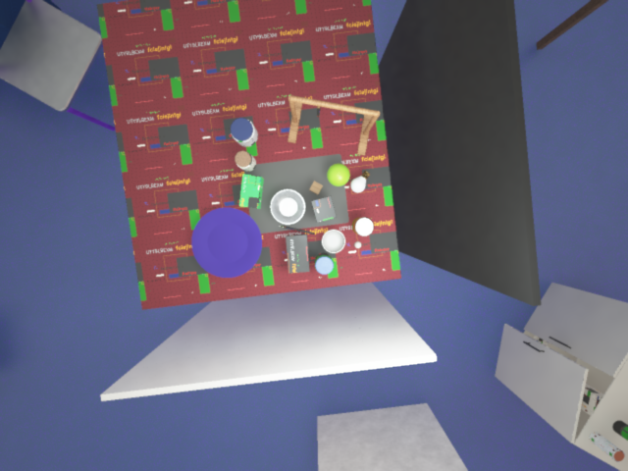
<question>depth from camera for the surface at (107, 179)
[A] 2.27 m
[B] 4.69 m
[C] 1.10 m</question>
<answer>[A] 2.27 m</answer>
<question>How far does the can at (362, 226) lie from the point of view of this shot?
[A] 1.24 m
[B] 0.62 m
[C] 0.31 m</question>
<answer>[A] 1.24 m</answer>
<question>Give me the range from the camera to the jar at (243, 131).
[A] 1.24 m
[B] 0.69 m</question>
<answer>[A] 1.24 m</answer>
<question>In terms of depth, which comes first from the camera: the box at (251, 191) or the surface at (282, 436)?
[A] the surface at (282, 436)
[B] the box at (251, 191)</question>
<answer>[B] the box at (251, 191)</answer>
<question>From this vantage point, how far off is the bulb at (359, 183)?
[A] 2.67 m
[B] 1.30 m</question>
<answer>[B] 1.30 m</answer>
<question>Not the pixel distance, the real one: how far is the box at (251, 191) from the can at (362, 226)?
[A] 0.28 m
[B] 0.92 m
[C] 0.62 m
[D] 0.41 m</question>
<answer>[D] 0.41 m</answer>
